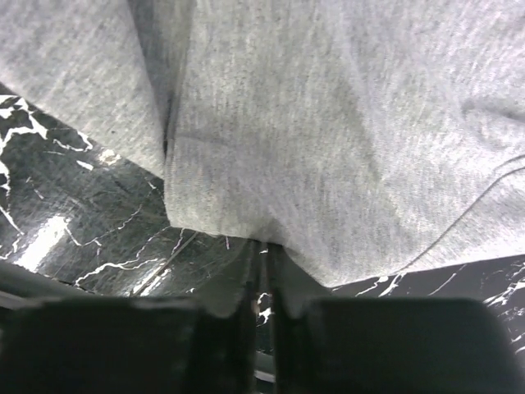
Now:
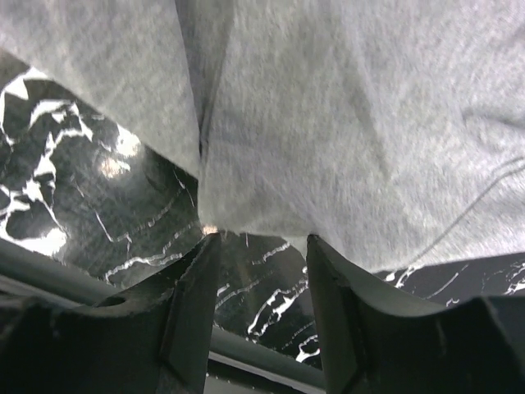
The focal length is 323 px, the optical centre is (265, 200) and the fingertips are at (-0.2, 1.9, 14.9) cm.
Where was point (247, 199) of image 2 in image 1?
[220, 202]
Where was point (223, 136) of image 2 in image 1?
[192, 133]
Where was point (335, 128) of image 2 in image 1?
[318, 124]
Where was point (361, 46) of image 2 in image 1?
[346, 30]
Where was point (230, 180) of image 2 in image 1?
[199, 180]
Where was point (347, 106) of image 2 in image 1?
[331, 99]
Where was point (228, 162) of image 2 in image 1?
[197, 160]
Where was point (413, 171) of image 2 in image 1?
[406, 171]
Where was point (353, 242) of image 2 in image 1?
[341, 249]
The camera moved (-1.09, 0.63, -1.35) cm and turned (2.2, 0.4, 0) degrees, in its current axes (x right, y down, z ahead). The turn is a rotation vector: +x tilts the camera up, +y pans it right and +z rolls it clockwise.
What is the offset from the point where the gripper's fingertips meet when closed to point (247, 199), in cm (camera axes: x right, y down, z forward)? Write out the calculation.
Same point in image 1: (220, 202)
Lens distortion: small
Corrected for the turn = (220, 202) rotated by (-2.2, -0.4, 0) degrees = (218, 214)
Parallax in x = 218 - 247 = -29 px
Pixels from centre = 218 - 265 = -47 px
Depth = (focal length × move right - pixels from centre × move ahead) / parallax = (323 × (-1.09) - (-47) × (-1.35)) / (-29) = (-352.07 - 63.45) / (-29) = -415.52 / (-29) = 14.3 cm
Right of the camera = (x - centre x) × depth / focal length = (247 - 265) × 14.3 / 323 = -0.8 cm
Down from the camera = (y - centre y) × depth / focal length = (199 - 200) × 14.3 / 323 = 0.0 cm
Offset = (right, down, depth) - fingertips = (-0.8, 0.0, 14.3) - (-0.2, 1.9, 14.9) = (-0.6, -1.9, -0.6) cm
Would the fingertips close on that exact spot? maybe
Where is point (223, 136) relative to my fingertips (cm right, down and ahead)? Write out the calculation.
Same point in image 1: (192, 133)
Lens distortion: small
Corrected for the turn = (192, 133) rotated by (-2.2, -0.4, 0) degrees = (190, 146)
Parallax in x = 190 - 223 = -33 px
Pixels from centre = 190 - 265 = -75 px
Depth = (focal length × move right - pixels from centre × move ahead) / parallax = (323 × (-1.09) - (-75) × (-1.35)) / (-33) = (-352.07 - 101.25) / (-33) = -453.32 / (-33) = 13.7 cm
Right of the camera = (x - centre x) × depth / focal length = (223 - 265) × 13.7 / 323 = -1.8 cm
Down from the camera = (y - centre y) × depth / focal length = (136 - 200) × 13.7 / 323 = -2.7 cm
Offset = (right, down, depth) - fingertips = (-1.8, -2.7, 13.7) - (-0.2, 1.9, 14.9) = (-1.6, -4.6, -1.2) cm
Would the fingertips close on that exact spot? no
